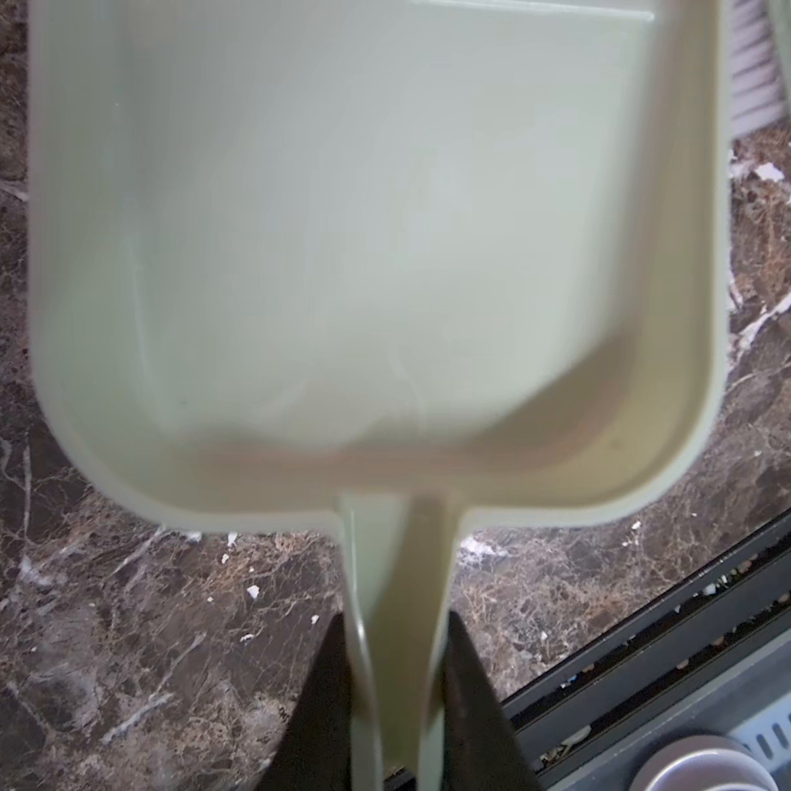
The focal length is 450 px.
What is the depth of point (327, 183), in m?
0.094
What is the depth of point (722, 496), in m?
0.251
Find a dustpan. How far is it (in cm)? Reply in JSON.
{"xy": [380, 218], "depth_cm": 9.5}
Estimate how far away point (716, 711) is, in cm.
26.0
